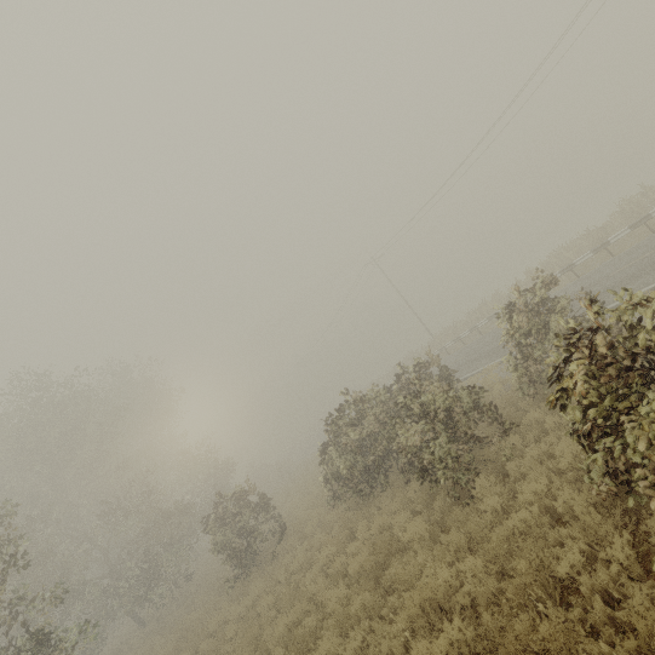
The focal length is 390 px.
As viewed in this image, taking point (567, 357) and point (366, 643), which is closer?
point (567, 357)

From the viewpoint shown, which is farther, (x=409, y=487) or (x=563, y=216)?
(x=563, y=216)

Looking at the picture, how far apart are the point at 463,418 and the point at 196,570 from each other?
26.7 meters

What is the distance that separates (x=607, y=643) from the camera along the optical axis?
4379 millimetres

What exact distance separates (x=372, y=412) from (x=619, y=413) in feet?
30.8

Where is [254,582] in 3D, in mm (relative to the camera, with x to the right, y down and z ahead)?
(-2695, 9544, 14885)

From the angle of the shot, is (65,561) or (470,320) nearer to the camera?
(65,561)

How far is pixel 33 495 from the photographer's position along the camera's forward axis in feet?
75.4

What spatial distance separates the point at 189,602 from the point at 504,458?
20390 millimetres

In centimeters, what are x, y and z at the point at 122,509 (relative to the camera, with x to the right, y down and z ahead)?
(-1167, 1036, 2266)

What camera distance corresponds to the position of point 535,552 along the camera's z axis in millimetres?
5867

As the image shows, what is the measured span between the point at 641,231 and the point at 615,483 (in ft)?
63.9

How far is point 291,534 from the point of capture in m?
17.7

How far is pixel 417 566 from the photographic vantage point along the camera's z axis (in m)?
8.33

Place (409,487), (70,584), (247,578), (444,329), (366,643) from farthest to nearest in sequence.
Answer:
(444,329) → (70,584) → (247,578) → (409,487) → (366,643)

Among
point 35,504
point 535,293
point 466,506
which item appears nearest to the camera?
point 466,506

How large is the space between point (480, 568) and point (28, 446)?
25.1 meters

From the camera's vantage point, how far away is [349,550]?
11.3 m

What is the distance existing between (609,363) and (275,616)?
12080 millimetres

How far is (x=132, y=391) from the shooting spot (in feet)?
114
